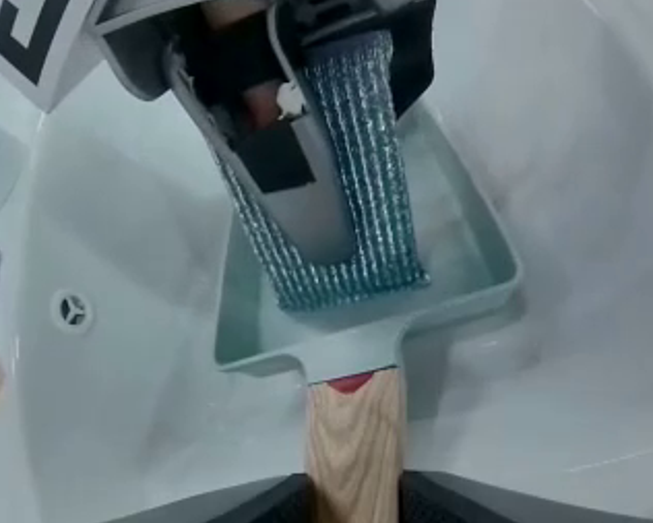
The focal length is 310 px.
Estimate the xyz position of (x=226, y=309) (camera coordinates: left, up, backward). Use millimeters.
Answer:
(62, -28, -186)

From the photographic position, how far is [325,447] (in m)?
0.10

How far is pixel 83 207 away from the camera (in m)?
0.18

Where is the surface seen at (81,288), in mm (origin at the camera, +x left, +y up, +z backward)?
(144, -10, -160)

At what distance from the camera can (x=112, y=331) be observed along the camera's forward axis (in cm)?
16.9

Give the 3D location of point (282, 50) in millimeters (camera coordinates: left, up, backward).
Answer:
(13, 60, -83)

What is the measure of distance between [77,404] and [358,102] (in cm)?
19.7

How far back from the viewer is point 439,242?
0.593ft

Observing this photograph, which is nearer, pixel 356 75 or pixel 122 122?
pixel 356 75

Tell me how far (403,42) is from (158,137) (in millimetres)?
223

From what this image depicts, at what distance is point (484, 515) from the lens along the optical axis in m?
0.06

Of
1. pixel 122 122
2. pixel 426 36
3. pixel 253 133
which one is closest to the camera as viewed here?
pixel 253 133

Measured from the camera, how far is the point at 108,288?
0.18 meters

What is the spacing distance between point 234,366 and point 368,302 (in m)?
0.08

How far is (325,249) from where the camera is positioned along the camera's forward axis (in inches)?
5.51

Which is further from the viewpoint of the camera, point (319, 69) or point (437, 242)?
point (437, 242)

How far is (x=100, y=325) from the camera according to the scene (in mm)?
163

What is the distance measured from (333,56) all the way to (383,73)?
1.9 centimetres

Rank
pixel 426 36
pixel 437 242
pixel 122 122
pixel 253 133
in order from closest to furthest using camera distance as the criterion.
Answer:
pixel 253 133 < pixel 426 36 < pixel 437 242 < pixel 122 122

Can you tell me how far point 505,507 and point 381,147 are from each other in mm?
131

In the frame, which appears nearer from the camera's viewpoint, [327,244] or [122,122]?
[327,244]

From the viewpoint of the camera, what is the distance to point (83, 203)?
0.585 ft

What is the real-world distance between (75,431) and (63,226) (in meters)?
0.12
